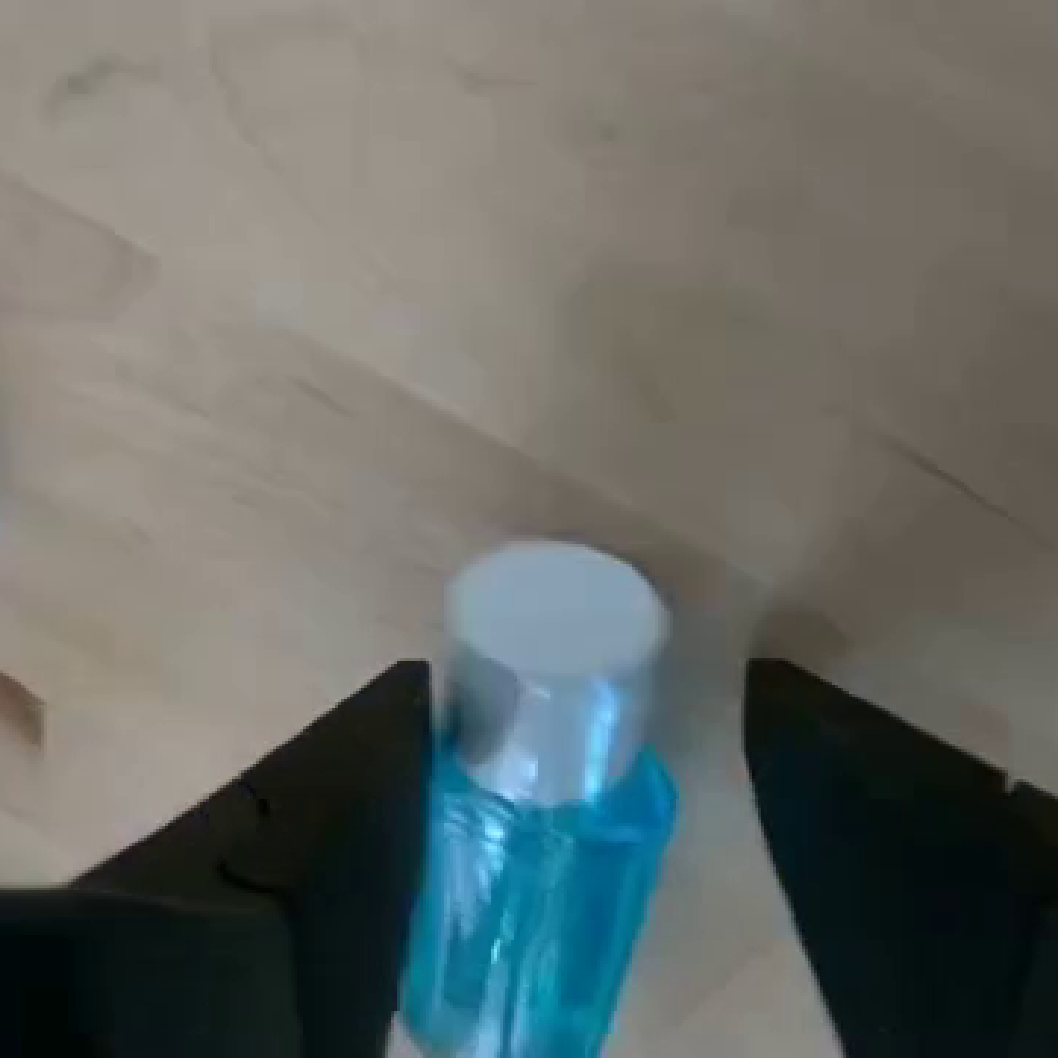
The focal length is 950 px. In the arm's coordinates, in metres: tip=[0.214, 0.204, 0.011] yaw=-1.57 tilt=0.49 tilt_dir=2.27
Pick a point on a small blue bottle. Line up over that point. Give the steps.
Small blue bottle: at (536, 771)
Where the gripper would land: (587, 695)
Offset right in the image ≈ -0.002 m
Offset up in the image ≈ 0.000 m
Image right, in the arm's axes = (cos(yaw), sin(yaw)) = (cos(-1.57), sin(-1.57)) = (0.001, -1.000)
Image up, in the arm's axes = (-sin(yaw), cos(yaw)) = (1.000, 0.001)
Move = offset right · image right + offset up · image up = -0.002 · (0.001, -1.000) + 0.000 · (1.000, 0.001) = (0.000, 0.002) m
Target = tip + move = (0.214, 0.204) + (0.000, 0.002) = (0.214, 0.206) m
Length of the move = √(0.000² + 0.002²) = 0.002 m
Lined up before the move (within 0.02 m)? 0.002 < 0.02, so yes
